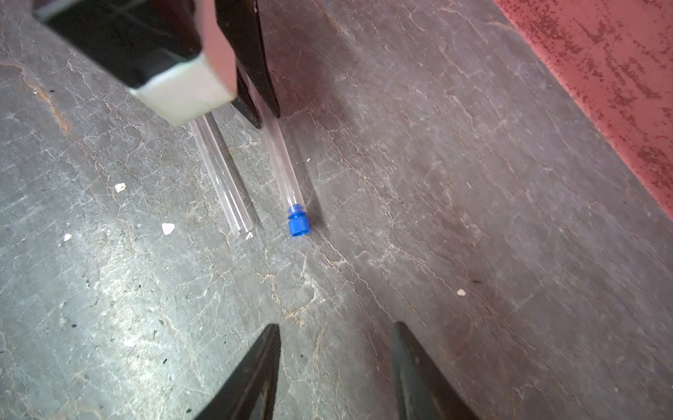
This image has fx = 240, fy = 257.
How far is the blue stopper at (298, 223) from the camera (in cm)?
17.2
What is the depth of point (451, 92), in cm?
27.0
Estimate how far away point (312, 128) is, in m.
0.225
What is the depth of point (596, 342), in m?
0.208
